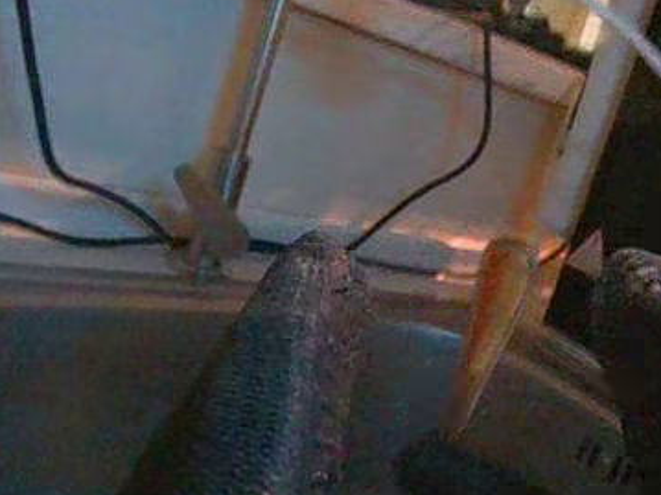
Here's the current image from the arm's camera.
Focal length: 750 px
Please estimate how far the surface at x=92, y=276 lies from the surface at x=544, y=405.
Answer:
0.330 meters
Estimate depth: the surface at x=284, y=394.
Answer:
0.068 meters
Could you check which is nearer to the camera, the surface at x=544, y=405 or the surface at x=359, y=208?
Answer:
The surface at x=544, y=405
